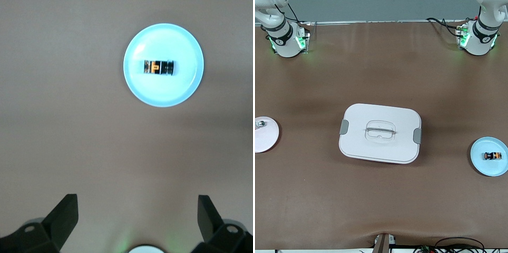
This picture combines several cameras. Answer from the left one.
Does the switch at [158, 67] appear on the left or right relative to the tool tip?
Right
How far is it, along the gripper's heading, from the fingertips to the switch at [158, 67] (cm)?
30.8 centimeters
